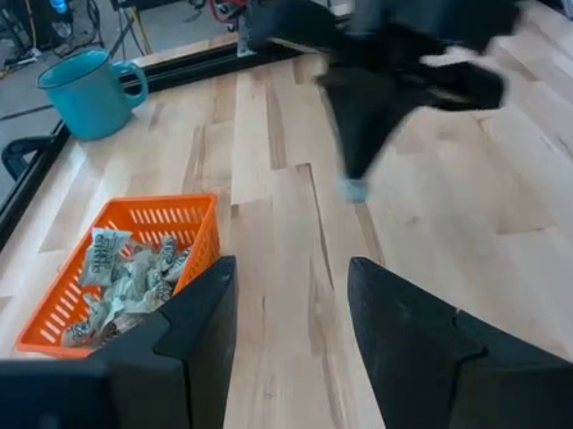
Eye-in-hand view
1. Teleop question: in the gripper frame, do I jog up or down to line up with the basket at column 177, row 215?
down
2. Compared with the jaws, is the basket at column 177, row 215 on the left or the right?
left
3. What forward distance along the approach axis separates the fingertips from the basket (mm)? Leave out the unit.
248
